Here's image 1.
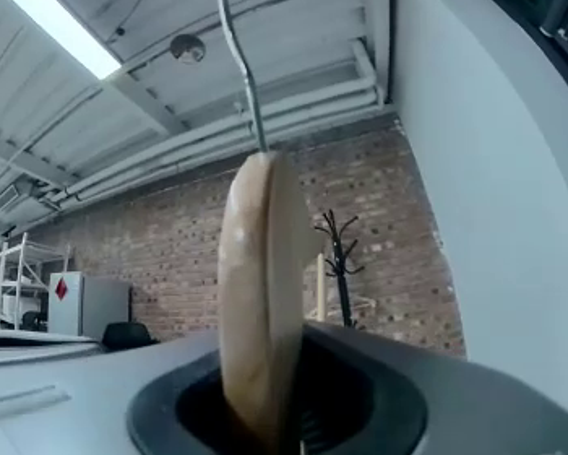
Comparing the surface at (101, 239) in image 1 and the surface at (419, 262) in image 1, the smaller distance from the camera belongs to the surface at (419, 262) in image 1.
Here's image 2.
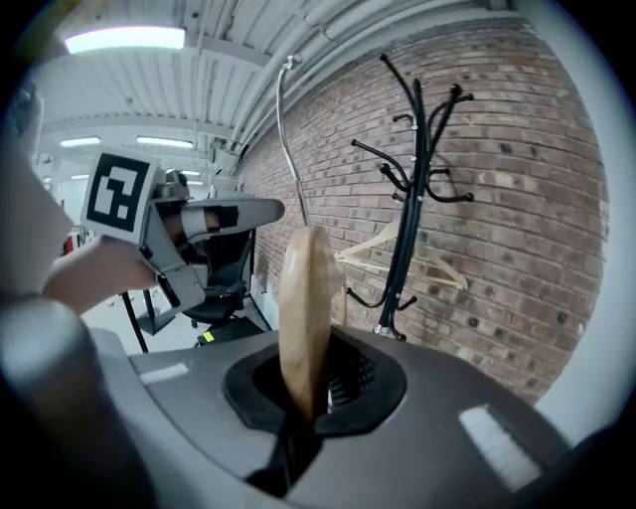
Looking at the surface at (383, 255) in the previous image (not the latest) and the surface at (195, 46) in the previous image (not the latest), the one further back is the surface at (383, 255) in the previous image (not the latest).
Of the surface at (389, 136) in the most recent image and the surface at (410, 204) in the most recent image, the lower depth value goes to the surface at (410, 204) in the most recent image.
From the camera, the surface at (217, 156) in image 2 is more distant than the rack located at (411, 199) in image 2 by 252 cm.
